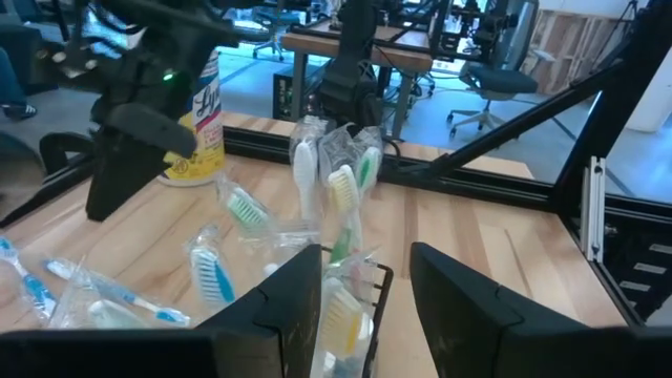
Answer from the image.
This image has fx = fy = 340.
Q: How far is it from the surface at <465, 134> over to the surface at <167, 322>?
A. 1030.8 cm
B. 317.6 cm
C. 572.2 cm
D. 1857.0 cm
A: B. 317.6 cm
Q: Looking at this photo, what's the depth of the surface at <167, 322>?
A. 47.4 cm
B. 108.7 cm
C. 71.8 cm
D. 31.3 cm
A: D. 31.3 cm
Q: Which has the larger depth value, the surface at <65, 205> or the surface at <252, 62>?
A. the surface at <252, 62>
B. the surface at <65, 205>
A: A. the surface at <252, 62>
